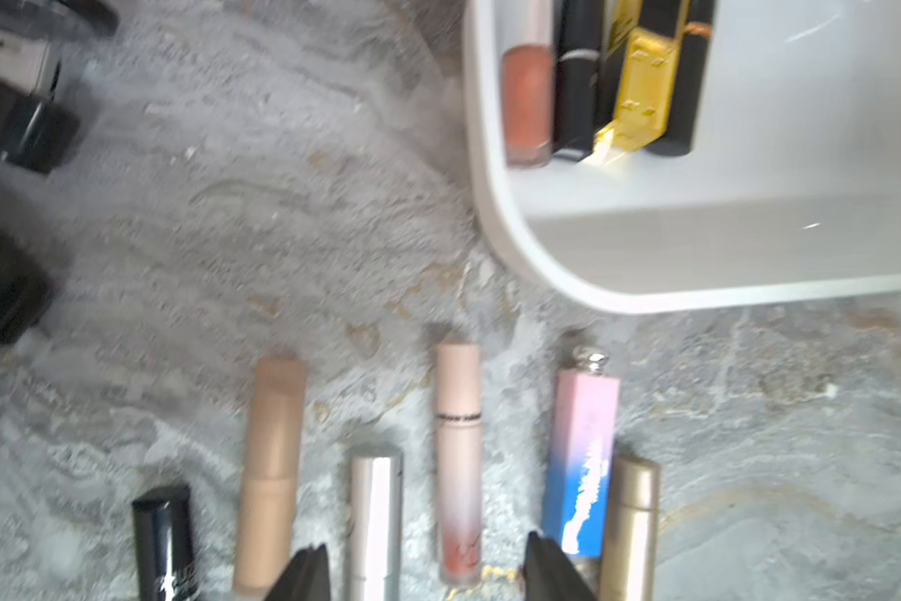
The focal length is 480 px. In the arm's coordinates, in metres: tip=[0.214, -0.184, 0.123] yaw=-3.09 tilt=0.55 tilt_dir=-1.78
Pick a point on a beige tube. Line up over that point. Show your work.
Beige tube: at (277, 401)
Spot straight below the gripper: (386, 434)
Error right in the picture ≈ -0.042 m
Error up in the picture ≈ 0.016 m
Picture right, in the arm's axes = (cos(yaw), sin(yaw)) = (cos(-3.09), sin(-3.09)) = (-0.999, -0.052)
Picture up, in the arm's axes = (-sin(yaw), cos(yaw)) = (0.052, -0.999)
Move = error right · picture right + error up · picture up = -0.042 · (-0.999, -0.052) + 0.016 · (0.052, -0.999) = (0.043, -0.014) m
New position = tip + move = (0.214, -0.184) + (0.043, -0.014) = (0.257, -0.198) m
Distance to move = √(0.043² + (-0.014)²) = 0.045 m
Already lined up (within 0.02 m)? 0.045 ≥ 0.02, so no
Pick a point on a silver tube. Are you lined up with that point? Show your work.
Silver tube: at (374, 525)
Spot straight below the gripper: (386, 434)
Error right in the picture ≈ -0.006 m
Error up in the picture ≈ -0.028 m
Picture right, in the arm's axes = (cos(yaw), sin(yaw)) = (cos(-3.09), sin(-3.09)) = (-0.999, -0.052)
Picture up, in the arm's axes = (-sin(yaw), cos(yaw)) = (0.052, -0.999)
Move = error right · picture right + error up · picture up = -0.006 · (-0.999, -0.052) + (-0.028) · (0.052, -0.999) = (0.005, 0.028) m
New position = tip + move = (0.214, -0.184) + (0.005, 0.028) = (0.219, -0.156) m
Distance to move = √(0.005² + 0.028²) = 0.028 m
Lined up (within 0.02 m)? 0.028 ≥ 0.02, so no
